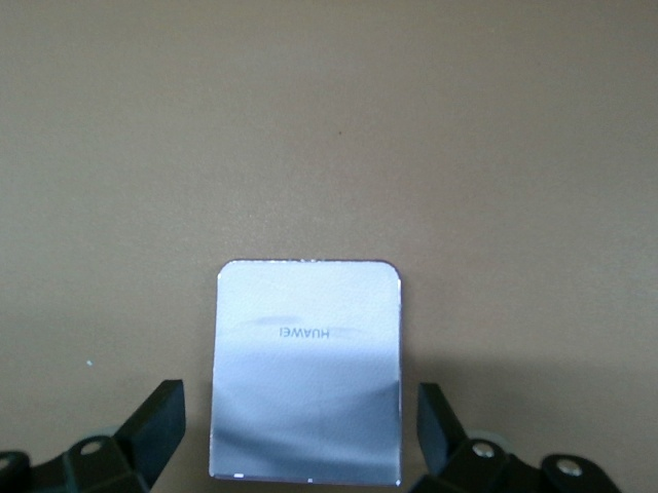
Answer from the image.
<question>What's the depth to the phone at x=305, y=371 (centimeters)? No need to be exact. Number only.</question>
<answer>16</answer>
